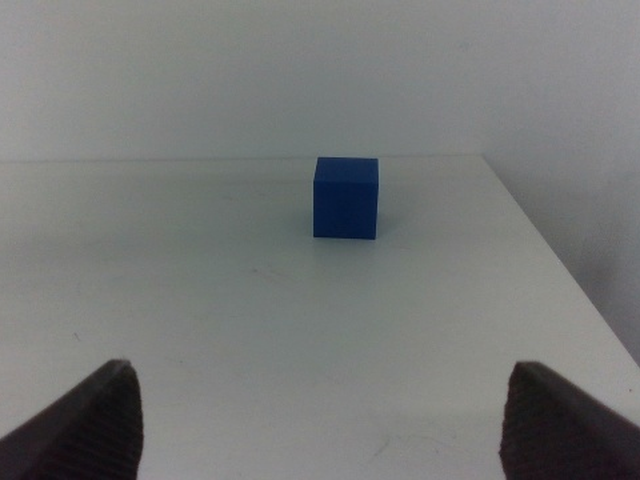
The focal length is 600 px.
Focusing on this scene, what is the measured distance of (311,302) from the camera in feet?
1.352

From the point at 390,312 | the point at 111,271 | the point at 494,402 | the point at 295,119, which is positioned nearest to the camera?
the point at 494,402

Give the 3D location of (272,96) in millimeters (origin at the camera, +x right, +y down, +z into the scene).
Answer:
(-49, -148, 619)

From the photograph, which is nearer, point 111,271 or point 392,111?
point 111,271

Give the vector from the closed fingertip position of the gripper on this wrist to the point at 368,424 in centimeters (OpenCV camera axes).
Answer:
(2.5, 6.3, 19.6)

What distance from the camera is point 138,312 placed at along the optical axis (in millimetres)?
400

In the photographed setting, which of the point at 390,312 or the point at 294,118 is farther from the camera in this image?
the point at 294,118

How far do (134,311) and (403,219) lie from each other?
242 mm

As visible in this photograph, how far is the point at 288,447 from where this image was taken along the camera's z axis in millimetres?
300

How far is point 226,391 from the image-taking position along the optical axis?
0.335 meters

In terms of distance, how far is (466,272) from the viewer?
44.7cm

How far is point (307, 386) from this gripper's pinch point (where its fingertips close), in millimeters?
226

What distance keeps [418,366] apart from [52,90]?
0.474 m

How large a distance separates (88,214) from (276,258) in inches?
7.42

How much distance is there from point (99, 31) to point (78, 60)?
0.038 m

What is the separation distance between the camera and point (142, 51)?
59.2 cm

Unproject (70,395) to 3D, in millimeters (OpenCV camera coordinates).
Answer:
(-41, 25, 97)

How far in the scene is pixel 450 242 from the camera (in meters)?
0.489

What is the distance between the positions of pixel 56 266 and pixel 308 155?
11.67 inches

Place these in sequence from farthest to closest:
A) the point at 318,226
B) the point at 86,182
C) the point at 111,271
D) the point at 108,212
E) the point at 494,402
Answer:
the point at 86,182
the point at 108,212
the point at 318,226
the point at 111,271
the point at 494,402

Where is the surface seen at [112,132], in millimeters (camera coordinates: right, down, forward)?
(-220, -114, 631)

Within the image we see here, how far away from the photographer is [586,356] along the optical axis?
366mm

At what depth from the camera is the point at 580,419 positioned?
0.307 ft

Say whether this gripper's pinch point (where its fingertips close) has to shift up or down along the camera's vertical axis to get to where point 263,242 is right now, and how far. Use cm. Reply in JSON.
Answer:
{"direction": "up", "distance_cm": 3.1}

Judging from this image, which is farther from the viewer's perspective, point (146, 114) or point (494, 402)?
point (146, 114)

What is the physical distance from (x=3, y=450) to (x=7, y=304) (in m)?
0.369

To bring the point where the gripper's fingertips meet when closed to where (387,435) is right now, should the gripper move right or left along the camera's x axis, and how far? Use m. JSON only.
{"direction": "right", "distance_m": 0.034}
